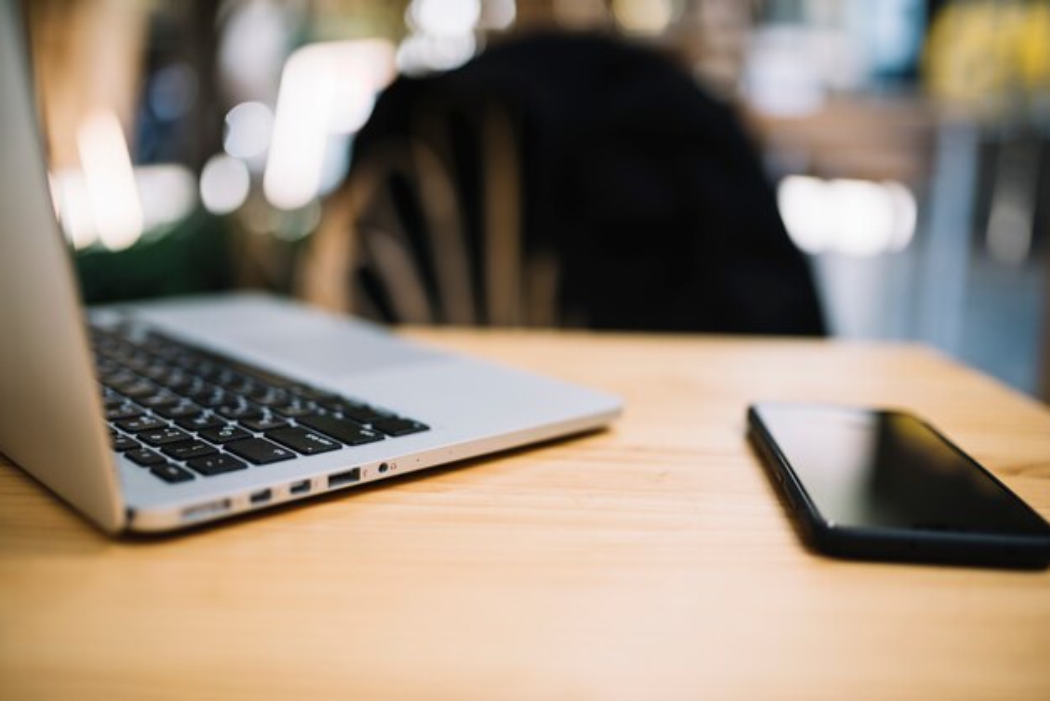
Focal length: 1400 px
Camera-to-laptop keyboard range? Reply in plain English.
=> The camera sees the laptop keyboard at a depth of 0.598 m.
